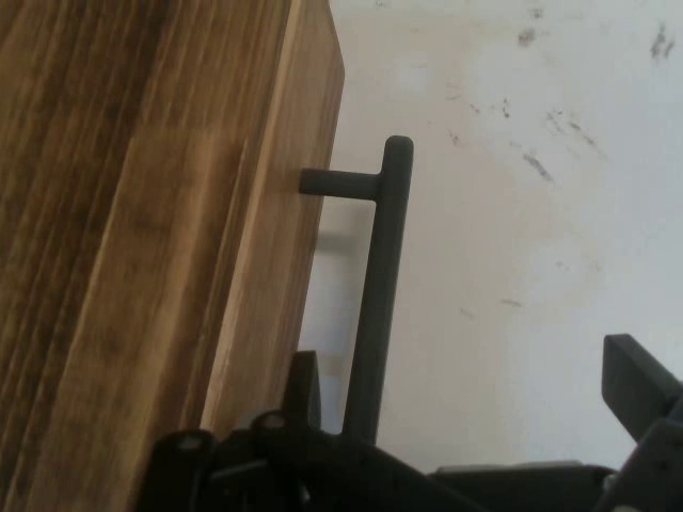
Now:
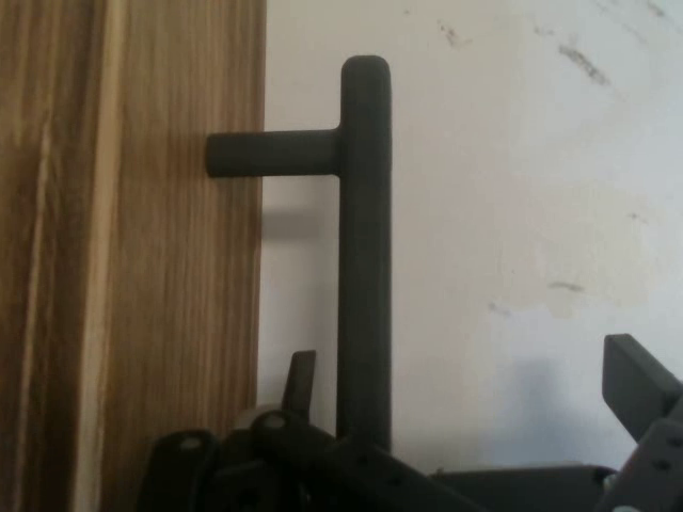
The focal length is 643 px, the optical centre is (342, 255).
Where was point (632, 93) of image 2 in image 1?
[567, 188]
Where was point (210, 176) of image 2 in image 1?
[299, 192]
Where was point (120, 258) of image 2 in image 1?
[262, 211]
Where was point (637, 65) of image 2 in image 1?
[572, 172]
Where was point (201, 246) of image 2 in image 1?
[290, 230]
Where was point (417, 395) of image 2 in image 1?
[405, 360]
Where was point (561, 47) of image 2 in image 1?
[525, 155]
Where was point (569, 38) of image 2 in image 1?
[531, 150]
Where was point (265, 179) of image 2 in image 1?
[323, 212]
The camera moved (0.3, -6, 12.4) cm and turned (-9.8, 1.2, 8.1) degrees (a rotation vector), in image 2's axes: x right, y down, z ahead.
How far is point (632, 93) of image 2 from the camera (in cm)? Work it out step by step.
Same point in image 1: (567, 188)
Lens distortion: small
Without the rotation = (567, 188) rotated by (9.8, -1.2, -8.1) degrees = (540, 43)
Disparity in x = 540 - 632 = -92 px
Pixels from centre = 540 - 342 = 198 px
Depth = (focal length · move right - pixels from centre · move ahead) / disparity = (643 · 0.3 - 198 · 12.4) / (-92) = (192.9 - 2455.2) / (-92) = -2262.3 / (-92) = 24.6 cm
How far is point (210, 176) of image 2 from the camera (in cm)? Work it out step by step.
Same point in image 1: (299, 192)
Lens distortion: small
Without the rotation = (299, 192) rotated by (9.8, -1.2, -8.1) degrees = (267, 86)
Disparity in y = 86 - 176 = -90 px
Pixels from centre = 86 - 255 = -169 px
Depth = (focal length · move down - pixels from centre · move ahead) / disparity = (643 · (-6) - (-169) · 12.4) / (-90) = (-3858 - (-2095.6)) / (-90) = -1762.4 / (-90) = 19.6 cm
